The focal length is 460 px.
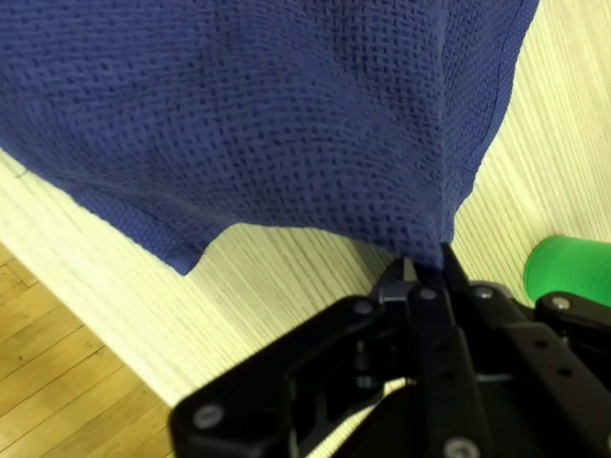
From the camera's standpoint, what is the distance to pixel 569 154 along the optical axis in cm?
31.7

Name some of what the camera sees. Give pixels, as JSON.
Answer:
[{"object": "dark blue woven towel", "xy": [238, 126]}]

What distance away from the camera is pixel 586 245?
298 mm

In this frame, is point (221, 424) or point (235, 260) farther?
point (235, 260)

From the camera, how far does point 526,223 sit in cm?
31.9

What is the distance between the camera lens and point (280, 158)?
0.139 meters

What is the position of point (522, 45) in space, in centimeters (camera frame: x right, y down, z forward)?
(13.8, -11.8, 28.5)

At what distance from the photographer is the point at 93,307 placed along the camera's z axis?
0.799 ft

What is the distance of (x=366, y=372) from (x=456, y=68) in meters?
0.192

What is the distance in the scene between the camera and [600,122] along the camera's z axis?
0.320m

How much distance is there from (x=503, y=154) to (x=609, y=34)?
4.61 inches

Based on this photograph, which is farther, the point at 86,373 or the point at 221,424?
the point at 86,373

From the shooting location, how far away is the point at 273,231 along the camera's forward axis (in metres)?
0.262

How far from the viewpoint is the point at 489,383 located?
0.092m

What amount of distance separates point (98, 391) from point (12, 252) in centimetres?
82.0

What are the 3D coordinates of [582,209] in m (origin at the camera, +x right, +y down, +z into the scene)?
(0.208, -0.015, 0.333)

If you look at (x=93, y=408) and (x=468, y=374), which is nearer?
(x=468, y=374)

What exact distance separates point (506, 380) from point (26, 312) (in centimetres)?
95.6
